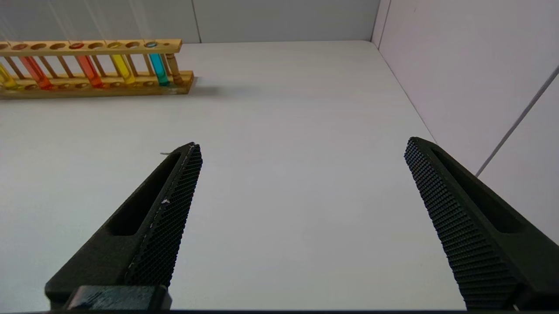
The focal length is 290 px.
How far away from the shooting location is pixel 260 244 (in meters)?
0.288

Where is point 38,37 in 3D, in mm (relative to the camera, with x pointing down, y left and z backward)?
(-290, 570, -661)

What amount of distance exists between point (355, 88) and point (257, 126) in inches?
9.10

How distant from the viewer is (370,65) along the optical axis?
0.648m

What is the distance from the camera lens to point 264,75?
600mm

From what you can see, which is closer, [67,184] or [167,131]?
[67,184]

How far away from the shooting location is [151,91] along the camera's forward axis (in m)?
0.524

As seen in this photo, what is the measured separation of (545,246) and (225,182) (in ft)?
1.044

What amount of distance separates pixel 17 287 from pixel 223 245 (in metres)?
0.161

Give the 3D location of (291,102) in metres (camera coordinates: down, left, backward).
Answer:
(-0.107, -0.017, -0.518)

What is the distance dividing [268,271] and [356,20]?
0.680 meters

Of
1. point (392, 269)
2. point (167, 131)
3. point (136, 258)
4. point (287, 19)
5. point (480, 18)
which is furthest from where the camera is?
point (287, 19)

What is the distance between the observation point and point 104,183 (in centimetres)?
33.8

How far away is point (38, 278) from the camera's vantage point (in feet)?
0.744

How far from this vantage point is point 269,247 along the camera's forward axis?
0.286m

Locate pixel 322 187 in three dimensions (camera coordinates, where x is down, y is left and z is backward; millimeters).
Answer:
(34, -52, -360)

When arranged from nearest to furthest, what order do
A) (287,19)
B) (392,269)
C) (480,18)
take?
1. (392,269)
2. (480,18)
3. (287,19)

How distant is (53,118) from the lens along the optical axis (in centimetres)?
44.5

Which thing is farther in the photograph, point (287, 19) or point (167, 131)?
point (287, 19)

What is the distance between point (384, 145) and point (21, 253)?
0.439 metres

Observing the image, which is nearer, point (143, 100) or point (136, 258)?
point (136, 258)

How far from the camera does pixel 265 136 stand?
44.0 centimetres

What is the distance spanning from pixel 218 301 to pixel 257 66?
1.687 feet
